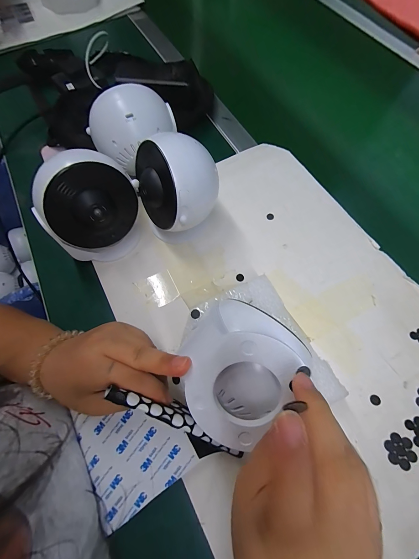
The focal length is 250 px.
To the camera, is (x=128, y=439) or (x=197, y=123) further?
(x=197, y=123)

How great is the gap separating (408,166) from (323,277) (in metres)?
1.009

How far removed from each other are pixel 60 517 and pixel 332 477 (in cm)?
22.4

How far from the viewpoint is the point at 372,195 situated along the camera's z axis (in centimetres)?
110.7

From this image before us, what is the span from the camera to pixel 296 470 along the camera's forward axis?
0.299ft

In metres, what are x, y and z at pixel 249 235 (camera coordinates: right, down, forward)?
(0.057, -0.062, 0.360)

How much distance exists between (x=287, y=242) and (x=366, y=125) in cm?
102.9

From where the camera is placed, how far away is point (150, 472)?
0.236m

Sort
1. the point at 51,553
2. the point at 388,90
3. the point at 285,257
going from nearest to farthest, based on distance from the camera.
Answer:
the point at 51,553 < the point at 285,257 < the point at 388,90

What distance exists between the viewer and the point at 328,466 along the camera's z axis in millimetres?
112

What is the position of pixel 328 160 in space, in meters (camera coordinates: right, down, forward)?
(0.557, -0.554, 1.188)

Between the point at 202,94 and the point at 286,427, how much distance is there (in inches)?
19.84

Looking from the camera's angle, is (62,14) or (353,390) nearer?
(353,390)

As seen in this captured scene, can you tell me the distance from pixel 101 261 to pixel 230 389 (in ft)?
0.815

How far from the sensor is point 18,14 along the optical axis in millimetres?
598

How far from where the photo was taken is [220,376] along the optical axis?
0.193 m

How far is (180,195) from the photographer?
10.36 inches

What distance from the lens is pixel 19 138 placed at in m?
0.447

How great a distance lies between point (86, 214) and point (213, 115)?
1.038 ft

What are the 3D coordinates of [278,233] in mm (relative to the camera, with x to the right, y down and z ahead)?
(97, -65, 360)

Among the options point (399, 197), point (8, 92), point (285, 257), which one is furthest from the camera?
point (399, 197)

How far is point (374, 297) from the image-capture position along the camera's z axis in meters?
0.318

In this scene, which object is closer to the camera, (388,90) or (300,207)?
(300,207)
